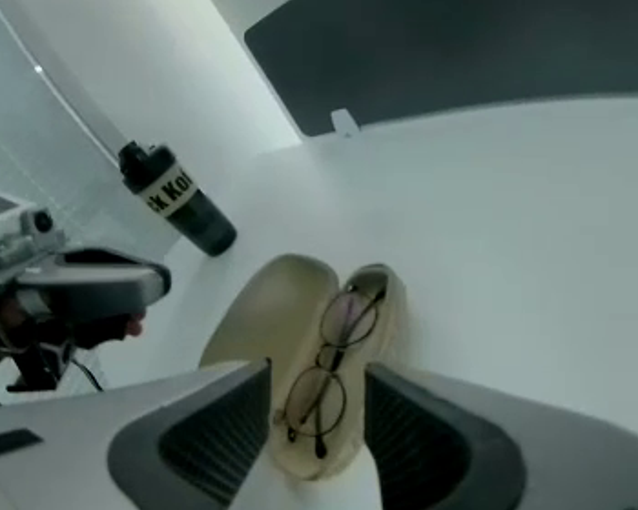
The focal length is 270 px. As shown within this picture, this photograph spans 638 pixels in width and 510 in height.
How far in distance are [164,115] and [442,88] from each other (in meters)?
0.58

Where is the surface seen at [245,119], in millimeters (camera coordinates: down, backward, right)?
(-364, -673, -201)

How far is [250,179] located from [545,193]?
53.7cm

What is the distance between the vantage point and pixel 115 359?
0.41m

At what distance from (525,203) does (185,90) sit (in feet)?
2.30

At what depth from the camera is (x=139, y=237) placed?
1.826 ft

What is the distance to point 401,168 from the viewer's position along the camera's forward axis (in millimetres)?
345

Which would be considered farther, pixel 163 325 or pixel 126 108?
pixel 126 108

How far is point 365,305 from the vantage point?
204 millimetres

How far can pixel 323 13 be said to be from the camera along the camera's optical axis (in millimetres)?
307

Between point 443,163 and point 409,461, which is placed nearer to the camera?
point 409,461

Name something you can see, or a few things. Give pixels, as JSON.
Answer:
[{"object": "empty lid", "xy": [272, 306]}, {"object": "thin-rimmed glasses", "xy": [332, 361]}]

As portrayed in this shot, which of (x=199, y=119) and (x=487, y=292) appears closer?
(x=487, y=292)

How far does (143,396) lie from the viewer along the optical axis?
0.07m

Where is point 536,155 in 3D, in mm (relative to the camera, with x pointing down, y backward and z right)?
(-104, -242, 240)

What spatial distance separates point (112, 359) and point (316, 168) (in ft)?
1.64

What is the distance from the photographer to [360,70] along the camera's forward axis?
36.3cm

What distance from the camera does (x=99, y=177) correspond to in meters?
0.47
